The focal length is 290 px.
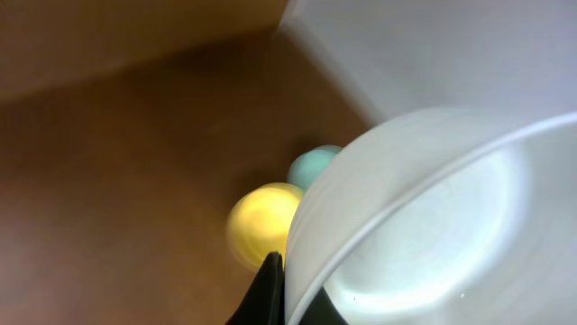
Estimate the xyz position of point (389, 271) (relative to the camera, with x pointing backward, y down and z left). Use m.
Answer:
(-0.120, 0.044, -0.041)

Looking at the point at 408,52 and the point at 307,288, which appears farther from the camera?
the point at 408,52

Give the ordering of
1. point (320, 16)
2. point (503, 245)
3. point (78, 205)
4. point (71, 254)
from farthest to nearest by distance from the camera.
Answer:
1. point (320, 16)
2. point (78, 205)
3. point (71, 254)
4. point (503, 245)

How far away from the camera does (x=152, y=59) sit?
0.537m

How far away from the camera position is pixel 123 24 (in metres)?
0.461

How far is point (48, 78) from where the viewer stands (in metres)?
0.439

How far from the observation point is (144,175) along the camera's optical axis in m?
0.437

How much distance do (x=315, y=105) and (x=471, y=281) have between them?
21.75 inches

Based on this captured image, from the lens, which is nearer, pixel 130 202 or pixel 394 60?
pixel 130 202

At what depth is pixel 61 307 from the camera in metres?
0.334

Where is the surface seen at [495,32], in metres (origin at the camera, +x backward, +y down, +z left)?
(-0.442, -0.200, -0.315)

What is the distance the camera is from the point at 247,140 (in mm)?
533

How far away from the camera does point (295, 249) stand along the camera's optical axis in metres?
0.084

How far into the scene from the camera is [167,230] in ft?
1.355

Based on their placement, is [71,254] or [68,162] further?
[68,162]

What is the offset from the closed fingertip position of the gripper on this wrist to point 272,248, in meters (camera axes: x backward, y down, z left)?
(-0.361, 0.100, 0.025)

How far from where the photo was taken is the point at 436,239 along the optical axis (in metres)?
0.117

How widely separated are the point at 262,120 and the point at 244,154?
89mm

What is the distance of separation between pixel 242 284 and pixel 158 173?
0.684ft

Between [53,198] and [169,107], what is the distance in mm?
214

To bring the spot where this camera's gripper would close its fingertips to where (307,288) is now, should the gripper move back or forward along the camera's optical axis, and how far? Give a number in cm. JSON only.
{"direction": "back", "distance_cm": 2.9}

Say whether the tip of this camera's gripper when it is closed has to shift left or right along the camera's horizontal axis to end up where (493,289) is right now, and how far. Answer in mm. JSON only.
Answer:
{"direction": "right", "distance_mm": 84}

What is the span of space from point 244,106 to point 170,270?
315 mm

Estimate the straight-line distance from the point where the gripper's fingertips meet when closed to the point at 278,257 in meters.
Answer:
0.010

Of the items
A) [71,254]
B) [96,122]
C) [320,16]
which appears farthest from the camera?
[320,16]

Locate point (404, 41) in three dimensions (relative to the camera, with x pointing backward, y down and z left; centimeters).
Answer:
(-54.2, -22.5, -21.5)

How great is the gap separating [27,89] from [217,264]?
37.8cm
